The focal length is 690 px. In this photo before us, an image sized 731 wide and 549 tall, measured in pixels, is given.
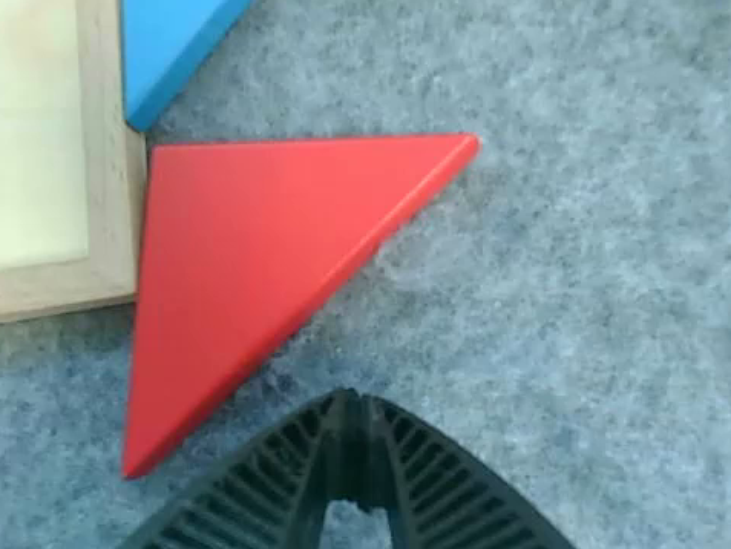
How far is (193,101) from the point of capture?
6.09 inches

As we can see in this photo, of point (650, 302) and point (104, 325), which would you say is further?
point (104, 325)

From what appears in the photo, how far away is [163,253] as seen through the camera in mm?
141

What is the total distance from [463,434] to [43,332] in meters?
0.093

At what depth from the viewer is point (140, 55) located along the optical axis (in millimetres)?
149

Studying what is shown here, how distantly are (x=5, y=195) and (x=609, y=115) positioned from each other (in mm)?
130

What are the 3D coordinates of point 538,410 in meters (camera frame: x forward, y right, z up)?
(0.129, 0.033, -0.026)

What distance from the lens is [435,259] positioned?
0.453 ft

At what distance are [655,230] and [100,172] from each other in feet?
0.369

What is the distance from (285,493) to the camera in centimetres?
10.1

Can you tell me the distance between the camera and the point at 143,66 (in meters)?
0.148

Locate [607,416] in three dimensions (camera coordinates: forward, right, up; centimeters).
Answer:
(12.7, 4.5, -2.6)

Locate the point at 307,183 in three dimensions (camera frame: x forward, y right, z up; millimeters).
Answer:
(137, -11, 18)

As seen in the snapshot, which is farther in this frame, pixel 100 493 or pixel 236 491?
pixel 100 493

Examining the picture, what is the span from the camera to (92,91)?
5.97 inches

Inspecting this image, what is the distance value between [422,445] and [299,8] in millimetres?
99

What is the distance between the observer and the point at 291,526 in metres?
0.093

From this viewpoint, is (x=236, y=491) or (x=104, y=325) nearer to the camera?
(x=236, y=491)

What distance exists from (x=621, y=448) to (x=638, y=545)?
0.056 ft

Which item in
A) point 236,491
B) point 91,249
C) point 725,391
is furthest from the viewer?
point 91,249

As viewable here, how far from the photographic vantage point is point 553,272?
0.133m

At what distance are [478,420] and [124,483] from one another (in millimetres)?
73

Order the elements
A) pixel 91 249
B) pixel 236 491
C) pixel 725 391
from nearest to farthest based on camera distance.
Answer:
pixel 236 491 → pixel 725 391 → pixel 91 249
